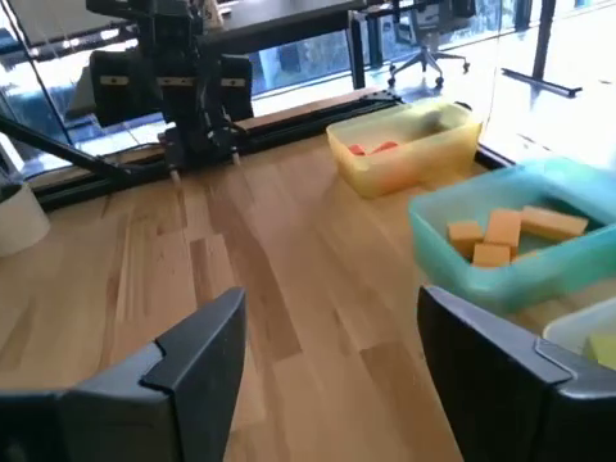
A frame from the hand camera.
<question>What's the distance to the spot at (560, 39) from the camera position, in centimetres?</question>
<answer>Looks like 376.8 cm.</answer>
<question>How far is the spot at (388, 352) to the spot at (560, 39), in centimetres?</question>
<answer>Just about 444.9 cm.</answer>
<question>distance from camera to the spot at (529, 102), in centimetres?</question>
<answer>I'd say 297.6 cm.</answer>
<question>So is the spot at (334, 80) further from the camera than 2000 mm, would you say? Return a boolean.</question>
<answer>true</answer>
